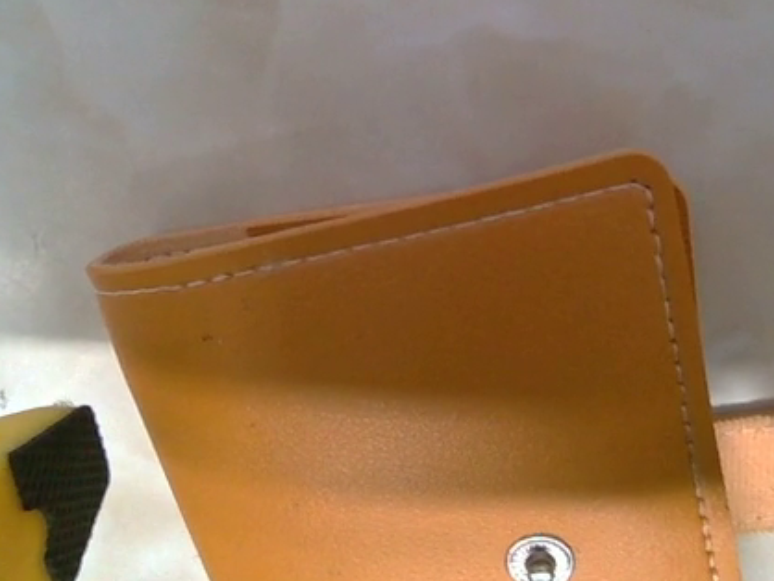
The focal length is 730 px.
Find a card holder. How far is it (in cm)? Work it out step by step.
Pixel: (417, 363)
Opposite edges: (164, 464), (706, 384)
Size in the image = sqrt((706 - 164)**2 + (464 - 384)**2) = 548 px
Real size ~ 7.0 cm
Distance from the camera = focal length * real size / size in the image = 730 * 7.0 / 548 = 9.3 cm
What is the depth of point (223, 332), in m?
0.086
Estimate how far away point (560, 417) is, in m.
0.088
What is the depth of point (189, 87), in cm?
9.6
